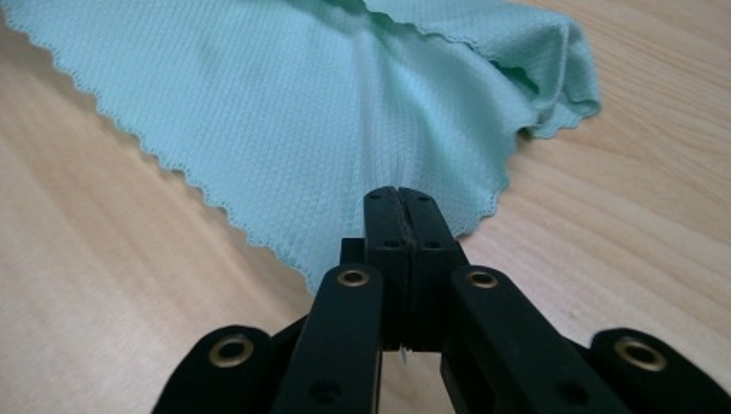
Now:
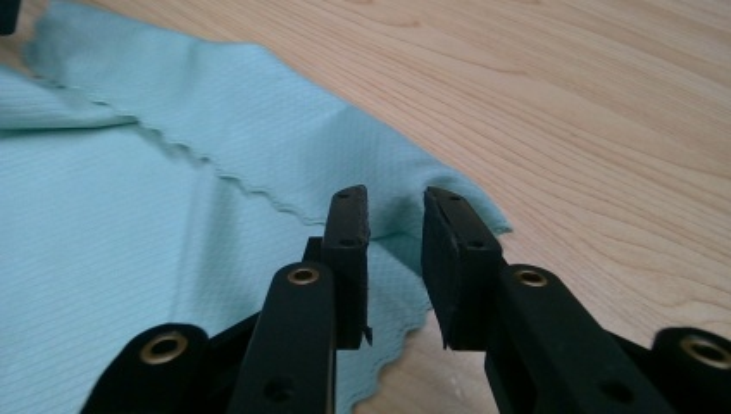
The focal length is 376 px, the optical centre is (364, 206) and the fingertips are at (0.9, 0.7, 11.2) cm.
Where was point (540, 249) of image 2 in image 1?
[616, 129]
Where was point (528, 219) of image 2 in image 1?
[606, 107]
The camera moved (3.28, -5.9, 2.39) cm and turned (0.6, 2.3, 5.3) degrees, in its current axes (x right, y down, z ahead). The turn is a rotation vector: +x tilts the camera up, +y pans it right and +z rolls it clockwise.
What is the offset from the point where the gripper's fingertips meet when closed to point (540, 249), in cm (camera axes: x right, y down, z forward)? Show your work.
Match in image 1: (616, 129)
Lens distortion: small
Corrected for the turn = (616, 129) rotated by (-0.6, -2.3, -5.3) degrees = (586, 113)
Disparity in y = 113 − 249 = -136 px
Pixels from centre = 113 − 206 = -93 px
Depth = (focal length × move down − pixels from centre × move ahead) / disparity = (376 × (-5.9) − (-93) × 2.39) / (-136) = (-2218.4 − (-222.27)) / (-136) = -1996.13 / (-136) = 14.7 cm
Right of the camera = (x − centre x) × depth / focal length = (540 − 364) × 14.7 / 376 = 6.9 cm
Down from the camera = (y − centre y) × depth / focal length = (249 − 206) × 14.7 / 376 = 1.7 cm
From the fingertips = (right, down, depth) − fingertips = (6.9, 1.7, 14.7) − (0.9, 0.7, 11.2) = (6.0, 1.0, 3.5) cm
Would the fingertips close on that exact spot? no
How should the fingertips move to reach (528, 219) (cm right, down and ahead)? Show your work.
Match in image 1: (606, 107)
Lens distortion: small
Corrected for the turn = (606, 107) rotated by (-0.6, -2.3, -5.3) degrees = (575, 93)
Disparity in y = 93 − 219 = -126 px
Pixels from centre = 93 − 206 = -113 px
Depth = (focal length × move down − pixels from centre × move ahead) / disparity = (376 × (-5.9) − (-113) × 2.39) / (-126) = (-2218.4 − (-270.07)) / (-126) = -1948.33 / (-126) = 15.5 cm
Right of the camera = (x − centre x) × depth / focal length = (528 − 364) × 15.5 / 376 = 6.8 cm
Down from the camera = (y − centre y) × depth / focal length = (219 − 206) × 15.5 / 376 = 0.5 cm
From the fingertips = (right, down, depth) − fingertips = (6.8, 0.5, 15.5) − (0.9, 0.7, 11.2) = (5.9, -0.2, 4.3) cm
Would the fingertips close on that exact spot? no
